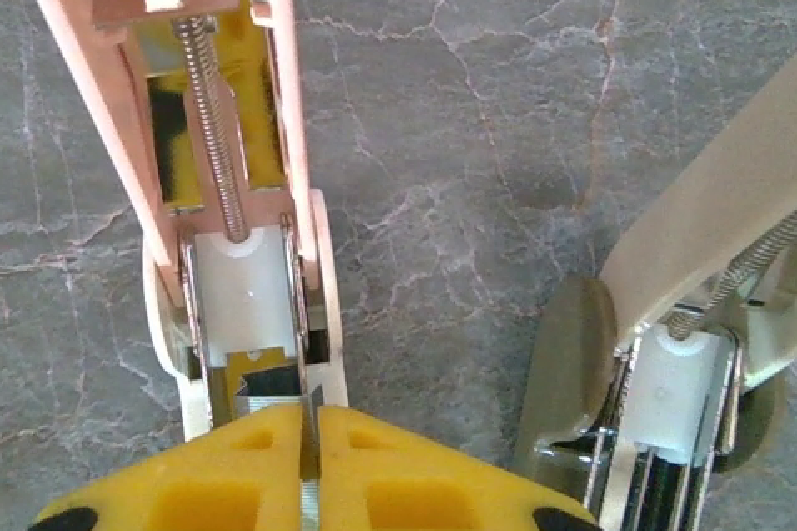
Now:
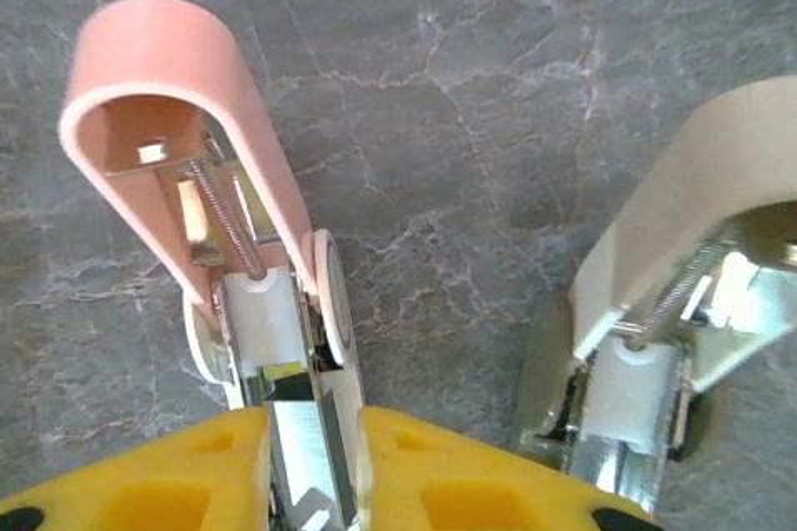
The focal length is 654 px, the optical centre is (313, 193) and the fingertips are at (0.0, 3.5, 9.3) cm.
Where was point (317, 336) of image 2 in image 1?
[311, 316]
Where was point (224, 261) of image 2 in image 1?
[201, 212]
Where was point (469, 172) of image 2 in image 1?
[475, 141]
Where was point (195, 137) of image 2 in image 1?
out of view
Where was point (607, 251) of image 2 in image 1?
[673, 215]
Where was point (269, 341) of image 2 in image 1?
[245, 322]
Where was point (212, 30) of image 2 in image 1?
out of view
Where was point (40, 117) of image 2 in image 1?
out of view
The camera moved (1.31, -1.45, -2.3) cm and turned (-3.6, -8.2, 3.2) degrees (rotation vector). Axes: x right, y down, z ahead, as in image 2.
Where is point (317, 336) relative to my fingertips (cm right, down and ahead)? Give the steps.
Same point in image 1: (311, 316)
Lens distortion: small
Corrected for the turn = (311, 316) rotated by (3.6, 8.2, -3.2) degrees = (411, 272)
Parallax in x = 411 - 317 = 94 px
Pixels from centre = 411 - 313 = 98 px
Depth = (focal length * move right - pixels from centre * move ahead) / parallax = (654 * 1.31 - 98 * (-2.3)) / 94 = (856.74 - (-225.4)) / 94 = 1082.14 / 94 = 11.5 cm
Right of the camera = (x - centre x) * depth / focal length = (317 - 313) * 11.5 / 654 = 0.1 cm
Down from the camera = (y - centre y) * depth / focal length = (336 - 193) * 11.5 / 654 = 2.5 cm
From the fingertips = (right, down, depth) - fingertips = (0.1, 2.5, 11.5) - (0.0, 3.5, 9.3) = (0.1, -1.0, 2.2) cm
Would closing now pinch that exact spot? no
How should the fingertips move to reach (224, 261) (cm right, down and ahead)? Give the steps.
Same point in image 1: (201, 212)
Lens distortion: small
Corrected for the turn = (201, 212) rotated by (3.6, 8.2, -3.2) degrees = (296, 174)
Parallax in y = 174 - 261 = -87 px
Pixels from centre = 174 - 193 = -19 px
Depth = (focal length * move down - pixels from centre * move ahead) / parallax = (654 * (-1.45) - (-19) * (-2.3)) / (-87) = (-948.3 - 43.7) / (-87) = -992 / (-87) = 11.4 cm
Right of the camera = (x - centre x) * depth / focal length = (224 - 313) * 11.4 / 654 = -1.6 cm
Down from the camera = (y - centre y) * depth / focal length = (261 - 193) * 11.4 / 654 = 1.2 cm
From the fingertips = (right, down, depth) - fingertips = (-1.6, 1.2, 11.4) - (0.0, 3.5, 9.3) = (-1.6, -2.3, 2.1) cm
Would closing now pinch that exact spot? no
